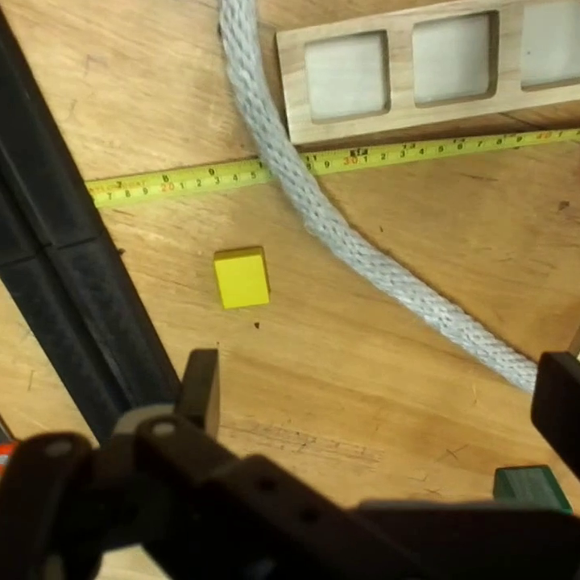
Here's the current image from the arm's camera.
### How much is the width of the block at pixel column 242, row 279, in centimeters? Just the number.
3.0

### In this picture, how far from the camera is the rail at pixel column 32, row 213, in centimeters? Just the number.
31.5

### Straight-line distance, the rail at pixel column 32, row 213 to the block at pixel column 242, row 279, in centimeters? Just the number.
11.8

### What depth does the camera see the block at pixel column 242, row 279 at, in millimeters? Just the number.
335

